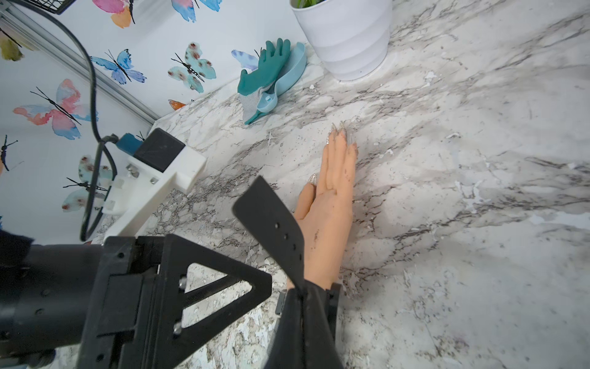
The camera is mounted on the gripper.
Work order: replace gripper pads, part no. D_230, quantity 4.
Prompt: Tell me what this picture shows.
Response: A black robotic gripper and a model hand are seen over a marbled surface, with a white pot, a teal and pale blue tool, a white power strip and butterfly decorations nearby.

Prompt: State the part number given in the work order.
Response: D_230

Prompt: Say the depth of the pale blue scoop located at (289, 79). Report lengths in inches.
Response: 15.0 inches

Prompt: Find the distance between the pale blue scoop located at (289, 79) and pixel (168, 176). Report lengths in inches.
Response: 11.5 inches

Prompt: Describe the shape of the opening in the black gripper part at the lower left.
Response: The opening is roughly triangular, with a bar running across it.

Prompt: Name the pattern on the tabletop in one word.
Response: Marble

